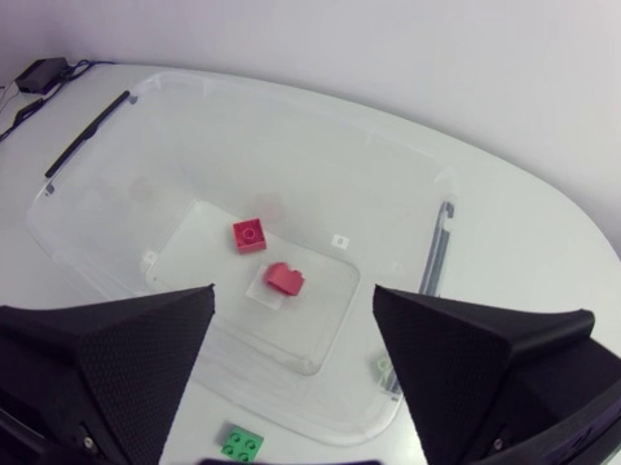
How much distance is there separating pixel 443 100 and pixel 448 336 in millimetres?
472

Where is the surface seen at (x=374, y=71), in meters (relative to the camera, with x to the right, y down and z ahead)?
(0.108, -0.263, 0.424)

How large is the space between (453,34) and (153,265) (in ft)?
1.681

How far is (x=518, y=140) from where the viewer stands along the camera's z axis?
41.4cm

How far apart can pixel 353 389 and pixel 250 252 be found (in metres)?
0.193

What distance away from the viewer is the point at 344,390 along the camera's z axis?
0.272 m

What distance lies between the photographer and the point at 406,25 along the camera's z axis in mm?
332

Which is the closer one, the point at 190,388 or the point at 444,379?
the point at 444,379

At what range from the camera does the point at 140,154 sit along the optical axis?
0.247 metres

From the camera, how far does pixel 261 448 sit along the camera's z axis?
9.32 inches

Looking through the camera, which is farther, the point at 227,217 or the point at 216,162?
the point at 227,217

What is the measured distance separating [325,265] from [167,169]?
0.683 ft

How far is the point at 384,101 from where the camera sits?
18.44 inches

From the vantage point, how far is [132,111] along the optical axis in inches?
8.49

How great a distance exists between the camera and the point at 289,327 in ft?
0.985

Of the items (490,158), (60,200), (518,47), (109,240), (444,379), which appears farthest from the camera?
(490,158)

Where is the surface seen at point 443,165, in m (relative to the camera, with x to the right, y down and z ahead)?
(0.091, -0.045, 0.184)

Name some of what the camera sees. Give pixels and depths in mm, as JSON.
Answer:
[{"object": "container floor", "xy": [202, 248], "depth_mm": 336}]
